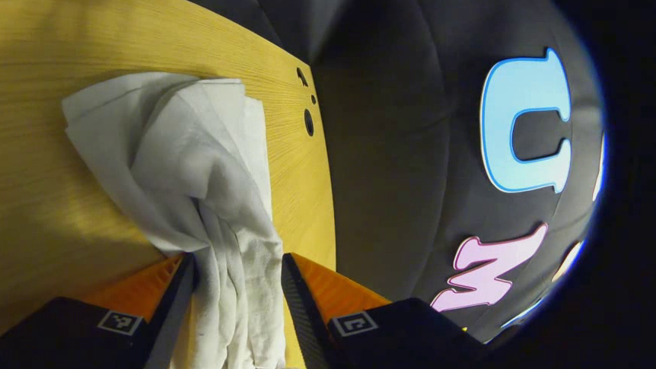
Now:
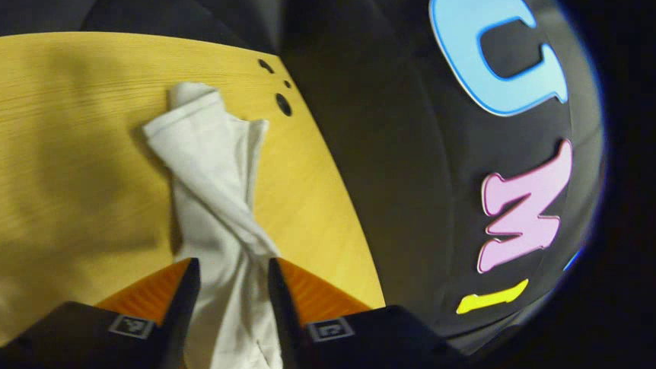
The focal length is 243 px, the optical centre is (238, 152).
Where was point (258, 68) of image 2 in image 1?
[295, 78]
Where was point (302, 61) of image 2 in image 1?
[334, 80]
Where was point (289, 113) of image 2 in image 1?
[311, 133]
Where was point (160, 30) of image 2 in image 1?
[199, 6]
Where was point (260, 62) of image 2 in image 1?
[297, 70]
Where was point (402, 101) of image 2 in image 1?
[420, 151]
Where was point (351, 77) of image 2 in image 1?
[380, 112]
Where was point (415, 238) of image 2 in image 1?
[382, 275]
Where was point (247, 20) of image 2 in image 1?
[293, 21]
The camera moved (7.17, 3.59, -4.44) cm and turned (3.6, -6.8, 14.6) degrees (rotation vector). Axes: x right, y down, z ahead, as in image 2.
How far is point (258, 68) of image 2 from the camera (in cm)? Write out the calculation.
In image 1: (295, 78)
Lens distortion: too large to triangulate
Depth: about 44.4 cm
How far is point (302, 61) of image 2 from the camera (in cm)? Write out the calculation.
In image 1: (334, 80)
Lens distortion: too large to triangulate
Depth: about 51.2 cm
